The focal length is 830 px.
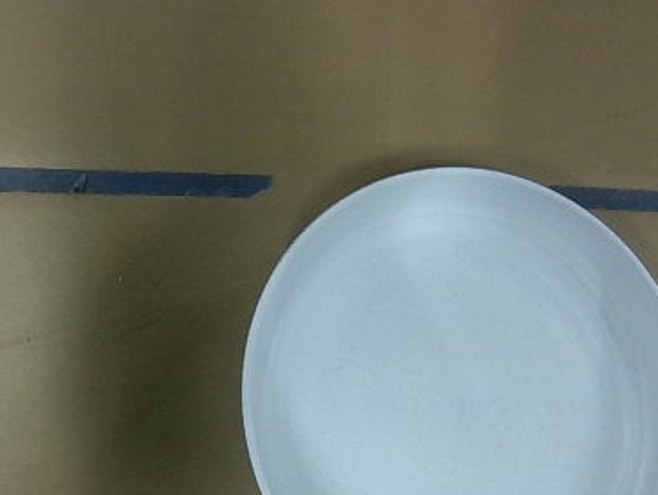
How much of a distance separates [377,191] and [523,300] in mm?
87

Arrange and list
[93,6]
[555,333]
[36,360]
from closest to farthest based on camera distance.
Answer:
[93,6]
[36,360]
[555,333]

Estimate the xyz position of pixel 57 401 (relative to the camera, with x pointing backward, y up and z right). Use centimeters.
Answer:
(-35.9, -6.7, -11.8)

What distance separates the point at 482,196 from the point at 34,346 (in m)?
0.202

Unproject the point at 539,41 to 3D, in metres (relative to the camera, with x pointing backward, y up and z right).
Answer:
(-0.362, 0.088, 0.090)

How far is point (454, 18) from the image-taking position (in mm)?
355

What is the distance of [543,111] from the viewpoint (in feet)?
1.210

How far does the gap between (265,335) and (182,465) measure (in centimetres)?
7.5

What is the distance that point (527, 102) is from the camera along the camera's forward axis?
0.367 meters

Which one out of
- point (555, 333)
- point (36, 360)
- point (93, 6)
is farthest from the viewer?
point (555, 333)

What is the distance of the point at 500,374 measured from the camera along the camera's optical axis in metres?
0.384

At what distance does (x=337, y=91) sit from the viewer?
0.353 meters

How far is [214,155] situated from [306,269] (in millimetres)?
61

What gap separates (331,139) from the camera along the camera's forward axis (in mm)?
357

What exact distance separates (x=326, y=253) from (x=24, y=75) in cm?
14.0

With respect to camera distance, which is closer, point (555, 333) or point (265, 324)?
point (265, 324)

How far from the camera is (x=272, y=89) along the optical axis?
13.76 inches

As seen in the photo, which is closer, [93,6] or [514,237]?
[93,6]

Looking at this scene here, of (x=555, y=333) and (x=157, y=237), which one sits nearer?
(x=157, y=237)

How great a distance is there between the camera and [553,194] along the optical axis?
0.360 m

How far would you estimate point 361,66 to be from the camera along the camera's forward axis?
1.158ft

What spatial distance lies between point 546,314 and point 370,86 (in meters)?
0.131

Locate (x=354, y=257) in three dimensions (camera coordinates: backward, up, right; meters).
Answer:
(-0.362, -0.004, 0.011)
